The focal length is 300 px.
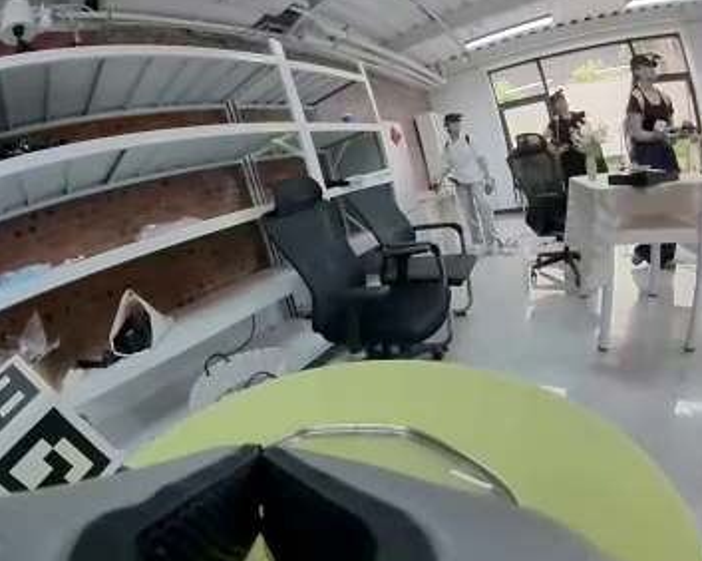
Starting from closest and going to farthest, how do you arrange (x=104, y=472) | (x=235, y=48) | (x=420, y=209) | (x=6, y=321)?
(x=104, y=472)
(x=6, y=321)
(x=235, y=48)
(x=420, y=209)

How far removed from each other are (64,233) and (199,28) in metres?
1.74

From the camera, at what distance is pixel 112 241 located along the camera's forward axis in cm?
132.0

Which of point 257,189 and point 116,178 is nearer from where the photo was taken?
point 116,178

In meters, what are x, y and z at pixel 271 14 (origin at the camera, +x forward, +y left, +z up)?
(1.911, 0.479, 2.120)

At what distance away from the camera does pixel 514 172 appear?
100.61 inches

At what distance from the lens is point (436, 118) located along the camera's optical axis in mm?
4625

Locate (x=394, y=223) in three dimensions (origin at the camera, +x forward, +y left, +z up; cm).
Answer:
(199.7, -28.6, 36.3)

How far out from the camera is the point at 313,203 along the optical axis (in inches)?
61.22

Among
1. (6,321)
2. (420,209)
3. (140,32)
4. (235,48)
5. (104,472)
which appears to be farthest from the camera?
(420,209)

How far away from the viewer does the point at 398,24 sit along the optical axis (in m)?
3.35

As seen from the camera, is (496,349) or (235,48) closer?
(496,349)

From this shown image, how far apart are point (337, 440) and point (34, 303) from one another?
1.67 meters

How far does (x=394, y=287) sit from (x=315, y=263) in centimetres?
47.9

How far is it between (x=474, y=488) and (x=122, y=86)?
187.6 centimetres

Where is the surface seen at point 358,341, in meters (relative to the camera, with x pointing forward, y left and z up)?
(1.193, -0.036, -0.237)

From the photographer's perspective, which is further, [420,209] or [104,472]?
[420,209]

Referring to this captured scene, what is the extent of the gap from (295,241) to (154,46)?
3.602ft

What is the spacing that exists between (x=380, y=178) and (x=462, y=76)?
4.31m

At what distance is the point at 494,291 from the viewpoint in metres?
2.48

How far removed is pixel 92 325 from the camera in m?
1.21

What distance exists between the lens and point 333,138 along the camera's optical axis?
2.26 metres

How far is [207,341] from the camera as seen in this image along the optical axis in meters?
1.79
